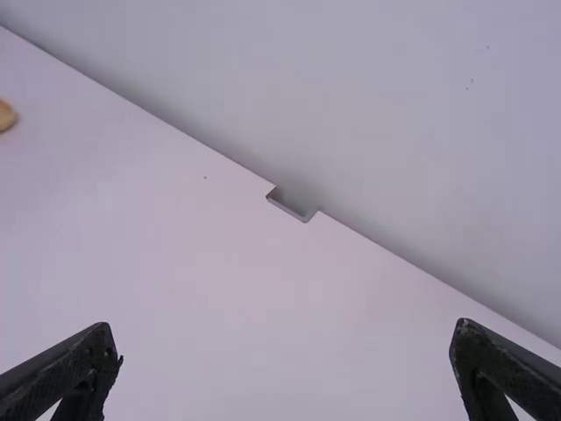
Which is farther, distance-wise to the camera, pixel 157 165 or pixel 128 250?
pixel 157 165

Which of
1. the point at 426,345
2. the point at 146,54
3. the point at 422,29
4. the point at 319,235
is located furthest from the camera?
the point at 146,54

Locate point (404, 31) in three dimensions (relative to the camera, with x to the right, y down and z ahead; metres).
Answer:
(0.108, -0.161, 0.299)

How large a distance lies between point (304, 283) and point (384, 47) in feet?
0.799

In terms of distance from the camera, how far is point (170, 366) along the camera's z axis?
28.7 cm

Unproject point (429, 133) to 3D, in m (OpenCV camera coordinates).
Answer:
(0.145, -0.080, 0.337)

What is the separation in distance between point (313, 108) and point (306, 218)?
0.132 meters

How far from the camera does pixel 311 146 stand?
42.3cm

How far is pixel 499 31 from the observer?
0.265 meters

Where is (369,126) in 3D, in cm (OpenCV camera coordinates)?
(9.4, -9.4, 36.8)

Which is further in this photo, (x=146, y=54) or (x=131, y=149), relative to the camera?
(x=146, y=54)

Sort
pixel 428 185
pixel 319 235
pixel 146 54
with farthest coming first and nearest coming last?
1. pixel 146 54
2. pixel 319 235
3. pixel 428 185

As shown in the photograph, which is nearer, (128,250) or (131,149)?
(128,250)

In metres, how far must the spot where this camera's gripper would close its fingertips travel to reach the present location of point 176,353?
0.236

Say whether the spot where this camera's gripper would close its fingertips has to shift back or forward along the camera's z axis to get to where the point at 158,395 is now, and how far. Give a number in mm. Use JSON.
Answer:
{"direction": "forward", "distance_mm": 177}

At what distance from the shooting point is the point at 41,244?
0.345 m

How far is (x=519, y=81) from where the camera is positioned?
0.900 ft

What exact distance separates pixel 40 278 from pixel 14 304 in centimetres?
2.9

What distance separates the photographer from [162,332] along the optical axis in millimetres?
305

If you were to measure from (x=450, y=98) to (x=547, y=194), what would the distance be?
0.403ft

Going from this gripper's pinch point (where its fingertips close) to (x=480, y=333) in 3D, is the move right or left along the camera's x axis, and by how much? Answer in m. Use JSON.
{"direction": "right", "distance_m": 0.047}

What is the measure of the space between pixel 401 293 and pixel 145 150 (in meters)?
0.372

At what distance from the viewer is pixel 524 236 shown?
34.0 centimetres

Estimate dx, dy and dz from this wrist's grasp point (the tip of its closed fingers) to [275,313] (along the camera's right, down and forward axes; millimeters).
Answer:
(-6, 62, 241)

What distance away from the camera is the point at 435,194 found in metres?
0.368

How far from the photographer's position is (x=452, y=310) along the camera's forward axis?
1.223 feet
